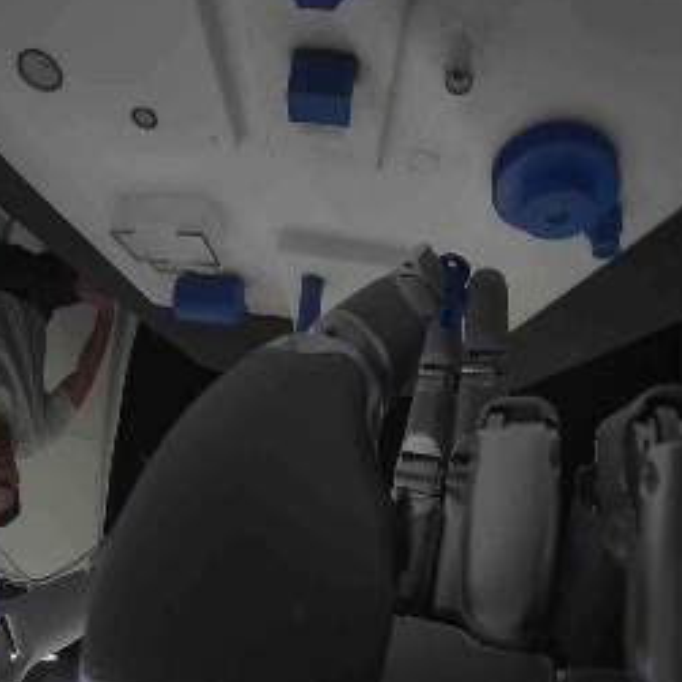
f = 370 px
Operator: Which has more distance from the camera: the spot at pixel [118, 199] or the spot at pixel [139, 384]?
Robot: The spot at pixel [139, 384]
Operator: Give me the range from the camera to the spot at pixel [199, 281].
Robot: 0.311 m
Operator: Distance of the spot at pixel [137, 61] from the lens?
Robot: 0.122 m
Operator: depth of the spot at pixel [335, 118]
Robot: 0.124 m
Operator: How far away does the spot at pixel [379, 167] sit from the point where this was shot?
Robot: 0.182 m
Operator: In this picture, how far from the camera is the spot at pixel [175, 186]?
Robot: 0.208 m
Operator: Please determine how far apart the spot at pixel [199, 281] and the spot at pixel [335, 118] are.
Robot: 0.223 m
